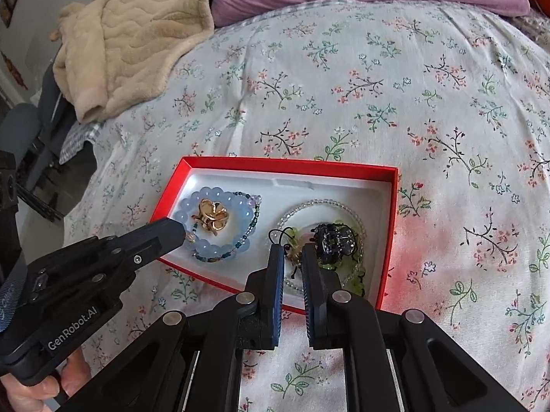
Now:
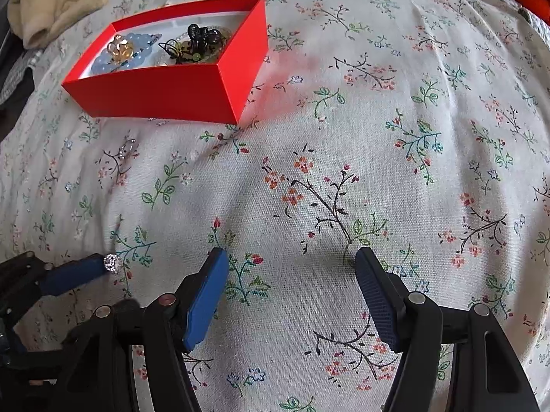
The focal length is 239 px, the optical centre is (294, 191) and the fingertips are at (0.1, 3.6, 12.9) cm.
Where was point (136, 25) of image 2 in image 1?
[220, 168]
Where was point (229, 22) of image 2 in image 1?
[351, 196]
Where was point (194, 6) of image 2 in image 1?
[300, 164]
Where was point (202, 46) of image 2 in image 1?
[335, 255]
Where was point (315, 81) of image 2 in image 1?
[448, 269]
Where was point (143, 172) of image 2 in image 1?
[271, 369]
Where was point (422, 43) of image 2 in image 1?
[535, 171]
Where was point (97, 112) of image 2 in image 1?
[188, 270]
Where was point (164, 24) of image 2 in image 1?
[260, 179]
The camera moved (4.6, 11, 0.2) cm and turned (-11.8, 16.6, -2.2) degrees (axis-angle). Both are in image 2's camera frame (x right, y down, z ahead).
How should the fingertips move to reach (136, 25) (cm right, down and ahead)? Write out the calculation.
Same point in image 1: (220, 168)
Lens distortion: too large to triangulate
Depth by eye ≈ 15.8 cm
Right of the camera ≈ -16.1 cm
Down from the camera ≈ -16.9 cm
Offset = (right, down, depth) − fingertips = (-16.1, -16.9, 15.8) − (0.1, 3.6, 12.9) = (-16.2, -20.5, 2.9) cm
If I closed now, would that point be between the fingertips? no
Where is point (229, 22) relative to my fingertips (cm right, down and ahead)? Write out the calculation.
Same point in image 1: (351, 196)
Lens distortion: too large to triangulate
Depth by eye ≈ 15.0 cm
Right of the camera ≈ -5.1 cm
Down from the camera ≈ -13.4 cm
Offset = (right, down, depth) − fingertips = (-5.1, -13.4, 15.0) − (0.1, 3.6, 12.9) = (-5.2, -17.0, 2.1) cm
If I closed now, would that point be between the fingertips? no
